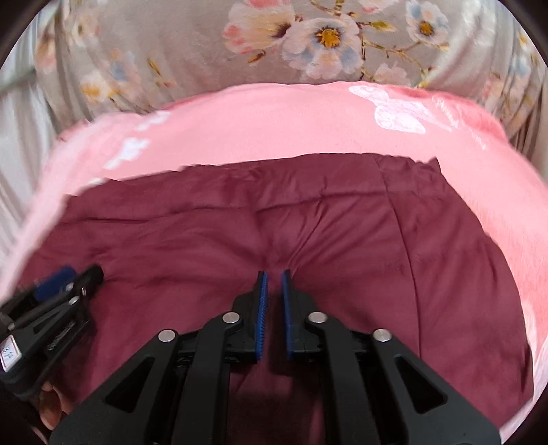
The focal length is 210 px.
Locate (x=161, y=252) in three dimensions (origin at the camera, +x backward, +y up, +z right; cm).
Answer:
(-13.1, -2.1, -7.8)

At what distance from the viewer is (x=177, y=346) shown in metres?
0.06

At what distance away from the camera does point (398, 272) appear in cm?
10.2

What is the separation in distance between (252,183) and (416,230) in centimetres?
13.0

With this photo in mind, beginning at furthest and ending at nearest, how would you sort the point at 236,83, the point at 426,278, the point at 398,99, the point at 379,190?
the point at 236,83
the point at 398,99
the point at 379,190
the point at 426,278

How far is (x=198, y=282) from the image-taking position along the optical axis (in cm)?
11.4

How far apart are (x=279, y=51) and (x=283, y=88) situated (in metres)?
0.12

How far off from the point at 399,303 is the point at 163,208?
0.18 metres

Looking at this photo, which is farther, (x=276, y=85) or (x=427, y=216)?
(x=276, y=85)

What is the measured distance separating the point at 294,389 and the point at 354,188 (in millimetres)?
135

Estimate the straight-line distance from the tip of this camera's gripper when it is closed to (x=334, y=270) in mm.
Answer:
39

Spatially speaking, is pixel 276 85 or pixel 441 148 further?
pixel 276 85

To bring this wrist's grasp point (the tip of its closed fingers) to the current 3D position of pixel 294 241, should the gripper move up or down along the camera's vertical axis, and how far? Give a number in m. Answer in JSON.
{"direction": "up", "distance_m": 0.025}

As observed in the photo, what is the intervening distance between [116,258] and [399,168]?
0.25 meters

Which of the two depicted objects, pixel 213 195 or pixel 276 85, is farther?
pixel 276 85

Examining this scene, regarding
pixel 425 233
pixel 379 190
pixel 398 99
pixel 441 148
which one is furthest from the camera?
pixel 398 99

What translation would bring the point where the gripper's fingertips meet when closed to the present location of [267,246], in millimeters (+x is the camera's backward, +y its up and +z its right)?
(-1, 21, -5)

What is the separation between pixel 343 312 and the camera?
0.09m

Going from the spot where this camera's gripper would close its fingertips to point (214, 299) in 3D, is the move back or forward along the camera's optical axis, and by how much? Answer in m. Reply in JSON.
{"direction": "back", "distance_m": 0.023}

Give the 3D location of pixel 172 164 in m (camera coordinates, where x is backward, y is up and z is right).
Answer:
(-0.305, 0.092, -0.164)

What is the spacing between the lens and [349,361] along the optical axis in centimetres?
5.0

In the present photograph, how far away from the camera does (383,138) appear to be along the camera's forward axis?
27.9cm

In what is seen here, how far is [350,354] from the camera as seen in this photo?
5.3 cm

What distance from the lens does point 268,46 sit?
15.40 inches

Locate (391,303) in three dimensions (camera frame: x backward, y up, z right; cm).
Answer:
(-9.0, -4.2, 6.0)

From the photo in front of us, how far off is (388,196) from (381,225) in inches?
1.23

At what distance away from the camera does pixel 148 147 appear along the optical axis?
0.37 meters
